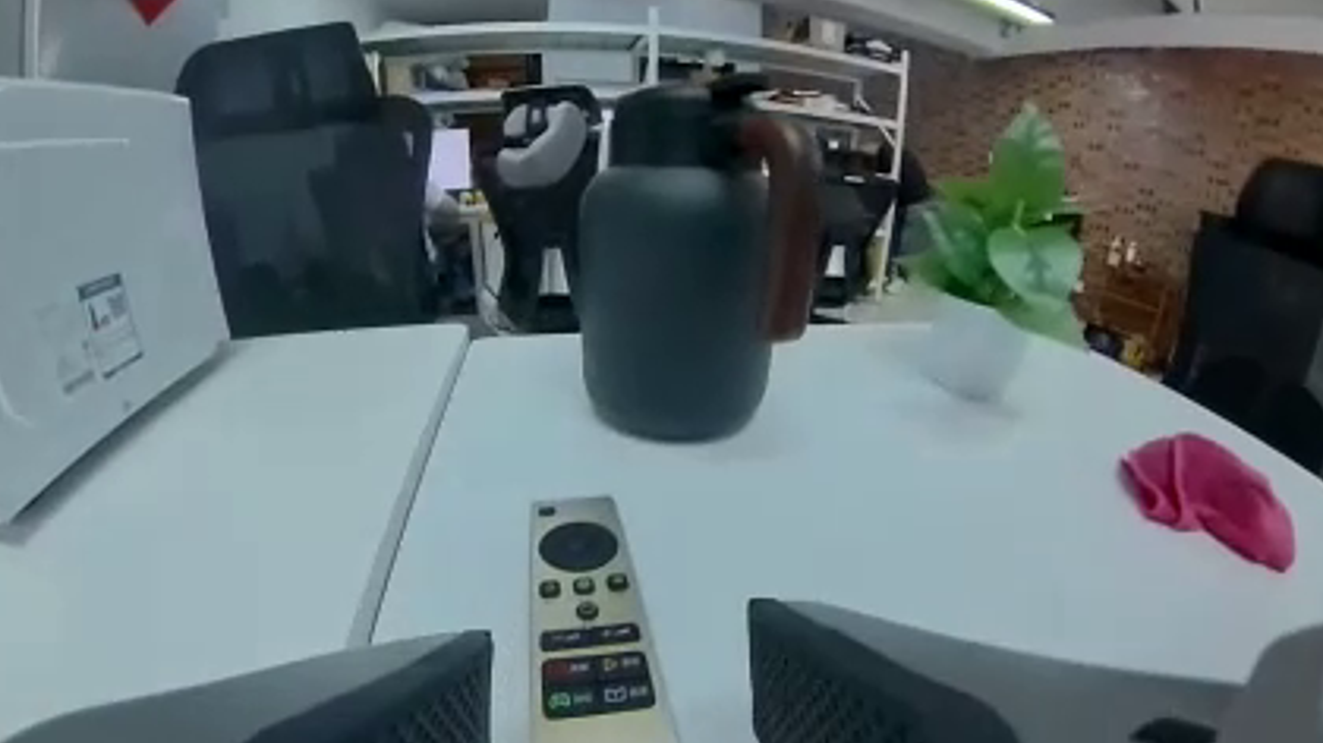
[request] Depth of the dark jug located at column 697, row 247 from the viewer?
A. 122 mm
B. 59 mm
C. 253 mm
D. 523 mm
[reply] C.
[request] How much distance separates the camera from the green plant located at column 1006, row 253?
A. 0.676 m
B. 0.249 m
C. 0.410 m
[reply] B.
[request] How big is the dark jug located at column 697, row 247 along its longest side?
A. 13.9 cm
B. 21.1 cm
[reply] B.
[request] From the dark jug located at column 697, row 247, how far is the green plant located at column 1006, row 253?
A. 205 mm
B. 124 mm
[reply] A.
